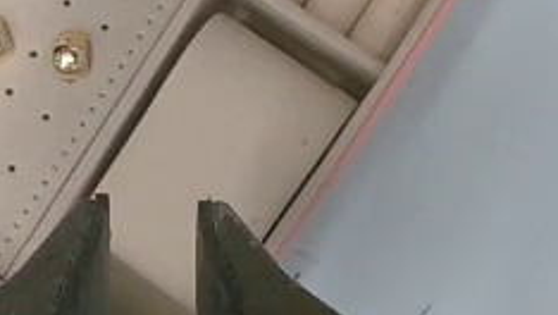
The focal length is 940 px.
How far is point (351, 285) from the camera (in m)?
0.300
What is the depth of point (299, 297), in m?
0.101
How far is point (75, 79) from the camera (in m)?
0.242
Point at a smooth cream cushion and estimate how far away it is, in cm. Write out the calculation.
Position in the image: (218, 118)
Edges: (138, 276), (285, 56)
Apparent span = sqrt((285 - 138)**2 + (276 - 56)**2) = 265 px
True span ~ 6.8 cm
Depth = focal length * true span / apparent span = 940 * 6.8 / 265 = 24.1 cm
